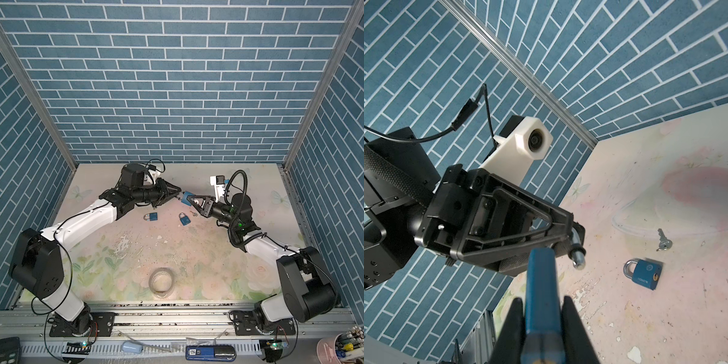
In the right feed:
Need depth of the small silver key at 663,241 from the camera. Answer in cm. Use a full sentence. From where the picture was taken, the small silver key at 663,241 is about 35 cm away.
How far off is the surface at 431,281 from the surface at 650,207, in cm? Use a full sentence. The distance of the surface at 650,207 from the surface at 431,281 is about 69 cm.
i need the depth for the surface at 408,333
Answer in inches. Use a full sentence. The distance between the lens and the surface at 408,333 is 25 in.
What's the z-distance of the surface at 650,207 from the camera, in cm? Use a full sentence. Measured from the camera, the surface at 650,207 is 41 cm away.
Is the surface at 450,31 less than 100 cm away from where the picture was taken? yes
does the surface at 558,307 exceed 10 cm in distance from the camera no
